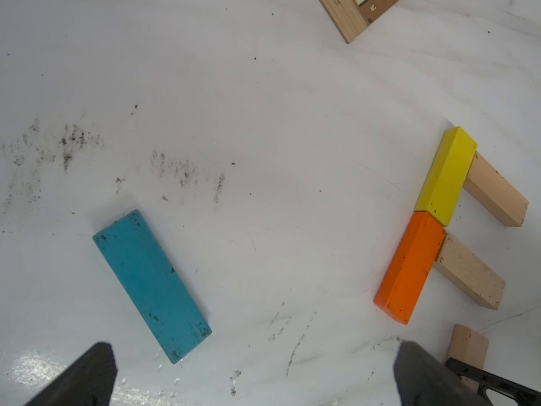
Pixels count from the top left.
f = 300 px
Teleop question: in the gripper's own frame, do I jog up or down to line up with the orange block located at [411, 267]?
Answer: down
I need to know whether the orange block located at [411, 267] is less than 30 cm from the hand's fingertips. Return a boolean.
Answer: true
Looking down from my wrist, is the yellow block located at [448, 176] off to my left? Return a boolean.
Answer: false
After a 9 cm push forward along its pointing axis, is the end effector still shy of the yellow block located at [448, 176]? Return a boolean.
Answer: true
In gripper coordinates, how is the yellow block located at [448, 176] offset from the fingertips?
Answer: right by 17.7 cm, down by 2.2 cm, forward by 18.8 cm
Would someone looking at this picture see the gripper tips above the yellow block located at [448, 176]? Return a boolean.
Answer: false
